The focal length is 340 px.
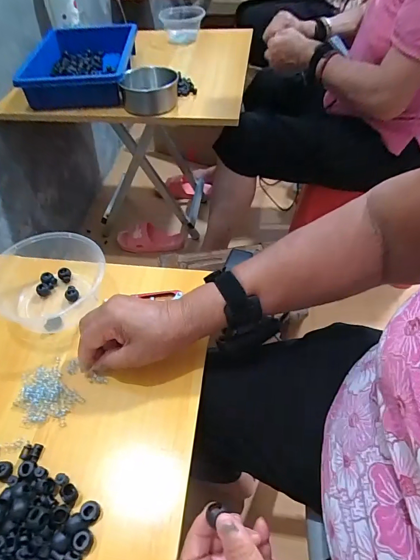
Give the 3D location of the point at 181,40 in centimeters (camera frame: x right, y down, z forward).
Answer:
(-9.8, -71.0, 115.5)

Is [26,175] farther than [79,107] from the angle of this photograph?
Yes

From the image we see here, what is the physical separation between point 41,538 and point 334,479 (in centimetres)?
25.0

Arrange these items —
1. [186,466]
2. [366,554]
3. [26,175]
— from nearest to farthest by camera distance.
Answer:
[366,554] < [186,466] < [26,175]

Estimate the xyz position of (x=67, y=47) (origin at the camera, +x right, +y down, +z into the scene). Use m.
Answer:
(-0.390, -0.612, 0.985)

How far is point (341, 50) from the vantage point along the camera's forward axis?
2.779 feet

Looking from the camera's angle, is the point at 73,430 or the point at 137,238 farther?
the point at 137,238

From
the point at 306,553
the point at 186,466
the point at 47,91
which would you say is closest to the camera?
the point at 186,466

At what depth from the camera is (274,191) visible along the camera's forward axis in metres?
1.441

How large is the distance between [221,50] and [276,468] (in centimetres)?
125.1

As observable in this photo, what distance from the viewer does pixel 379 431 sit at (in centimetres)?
25.8

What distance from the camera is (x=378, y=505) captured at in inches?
8.97

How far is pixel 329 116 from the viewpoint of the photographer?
90.5 cm

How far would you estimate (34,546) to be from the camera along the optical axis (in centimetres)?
23.7

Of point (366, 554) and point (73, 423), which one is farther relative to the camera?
point (73, 423)

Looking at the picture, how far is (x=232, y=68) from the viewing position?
131.3 cm

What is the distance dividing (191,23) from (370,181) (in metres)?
0.672

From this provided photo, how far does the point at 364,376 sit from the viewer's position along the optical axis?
0.313 metres

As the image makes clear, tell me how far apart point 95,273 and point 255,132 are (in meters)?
0.610

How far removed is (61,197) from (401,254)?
3.600 feet

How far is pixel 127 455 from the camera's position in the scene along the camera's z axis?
311mm

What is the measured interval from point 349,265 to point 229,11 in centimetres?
195.1

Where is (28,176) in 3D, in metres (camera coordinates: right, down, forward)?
(-0.539, -0.296, 1.010)
